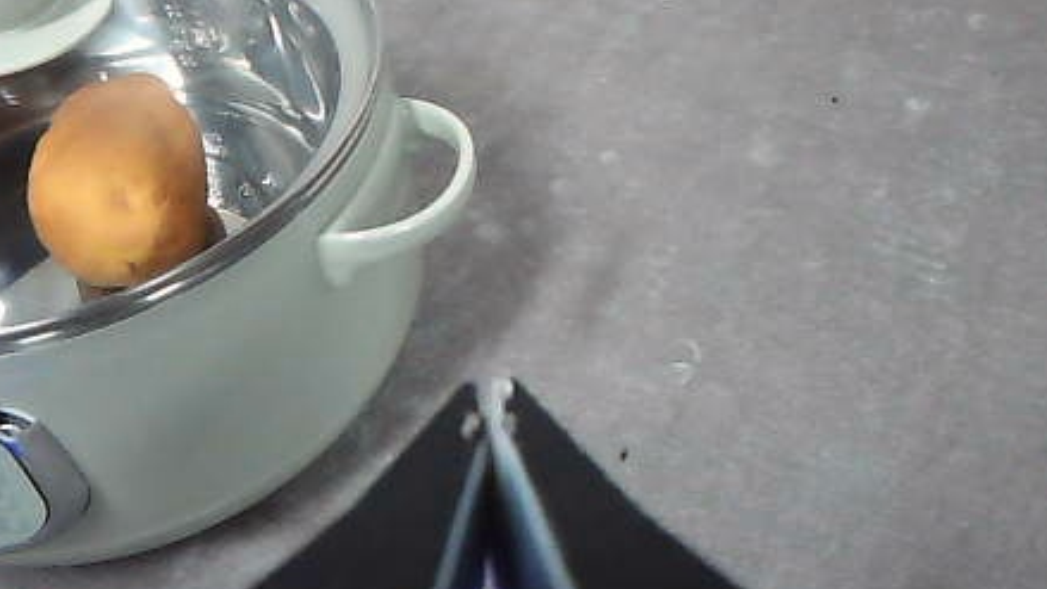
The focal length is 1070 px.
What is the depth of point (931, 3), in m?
0.60
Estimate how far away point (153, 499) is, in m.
0.35
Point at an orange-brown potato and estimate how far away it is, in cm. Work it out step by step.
Location: (120, 170)
Edges: (30, 202), (204, 163)
Size in the image = √((204 - 30)² + (202 - 163)²) = 178 px
True size ≈ 6.2 cm
Depth = focal length × true size / size in the image = 1070 × 6.2 / 178 = 37.3 cm
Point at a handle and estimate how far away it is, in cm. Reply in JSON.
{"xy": [354, 251], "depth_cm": 33.5}
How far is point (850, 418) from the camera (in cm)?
41.5
